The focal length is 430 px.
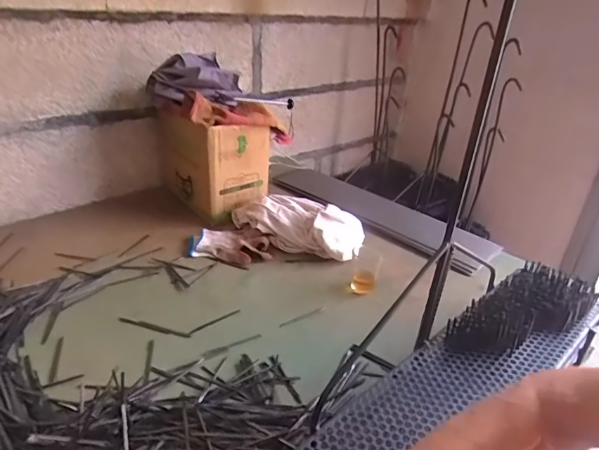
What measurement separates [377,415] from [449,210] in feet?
4.310

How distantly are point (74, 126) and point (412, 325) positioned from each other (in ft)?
2.840

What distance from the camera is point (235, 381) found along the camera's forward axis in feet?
2.068

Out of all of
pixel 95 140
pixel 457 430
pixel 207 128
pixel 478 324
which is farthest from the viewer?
pixel 95 140

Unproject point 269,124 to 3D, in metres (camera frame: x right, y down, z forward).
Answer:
(-0.068, -0.231, 0.993)

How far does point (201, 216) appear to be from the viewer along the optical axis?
1.062 meters

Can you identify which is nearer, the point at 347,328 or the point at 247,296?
the point at 347,328

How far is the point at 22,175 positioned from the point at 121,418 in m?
0.689

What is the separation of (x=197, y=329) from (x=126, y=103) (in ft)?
2.078

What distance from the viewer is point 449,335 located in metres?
0.611

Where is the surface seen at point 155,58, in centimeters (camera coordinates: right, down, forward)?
(-35.9, -41.5, 108.3)

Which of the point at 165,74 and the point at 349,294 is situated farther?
the point at 165,74

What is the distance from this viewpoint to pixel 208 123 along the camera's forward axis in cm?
92.8

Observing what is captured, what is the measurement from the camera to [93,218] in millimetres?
1022

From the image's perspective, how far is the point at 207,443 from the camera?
1.746 ft

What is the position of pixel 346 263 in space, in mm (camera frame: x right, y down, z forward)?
(97, 79, 891)

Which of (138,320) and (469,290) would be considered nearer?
(138,320)

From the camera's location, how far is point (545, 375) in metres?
0.372

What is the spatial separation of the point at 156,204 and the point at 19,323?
458mm

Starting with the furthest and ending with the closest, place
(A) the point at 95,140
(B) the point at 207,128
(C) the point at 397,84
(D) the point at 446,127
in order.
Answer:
(C) the point at 397,84, (D) the point at 446,127, (A) the point at 95,140, (B) the point at 207,128

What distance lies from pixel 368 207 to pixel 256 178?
14.19 inches

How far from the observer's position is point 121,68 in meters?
1.028

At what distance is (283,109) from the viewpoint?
124.5cm
